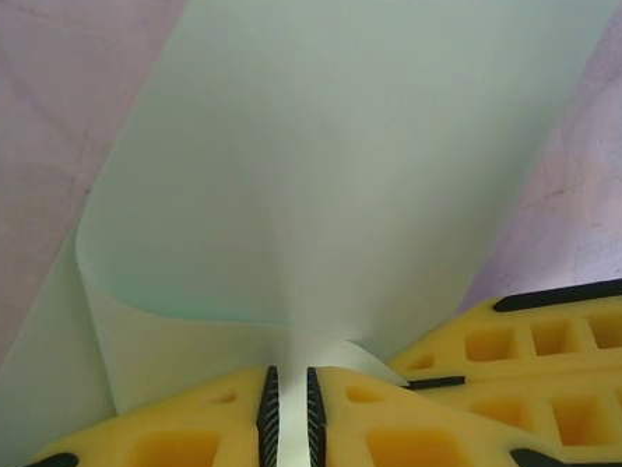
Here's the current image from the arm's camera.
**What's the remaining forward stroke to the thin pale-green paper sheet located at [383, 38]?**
0.8 in.

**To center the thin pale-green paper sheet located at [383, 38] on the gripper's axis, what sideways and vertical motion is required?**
0.6 in right; 2.2 in up.

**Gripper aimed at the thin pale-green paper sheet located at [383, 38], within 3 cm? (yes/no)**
No.

